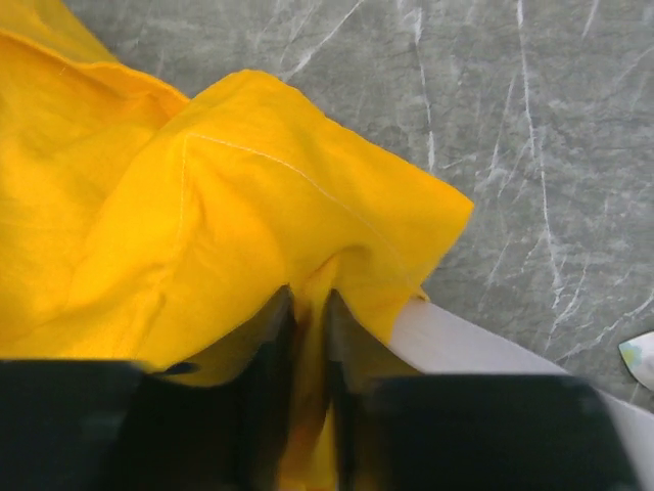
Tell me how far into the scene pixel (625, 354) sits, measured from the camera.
37.8 centimetres
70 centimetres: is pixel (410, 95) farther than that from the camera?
no
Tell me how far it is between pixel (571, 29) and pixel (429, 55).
14.4 centimetres
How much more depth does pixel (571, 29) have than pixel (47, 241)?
13.0 centimetres
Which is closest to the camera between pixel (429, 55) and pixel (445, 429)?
pixel (445, 429)
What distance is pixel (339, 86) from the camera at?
34.4 centimetres
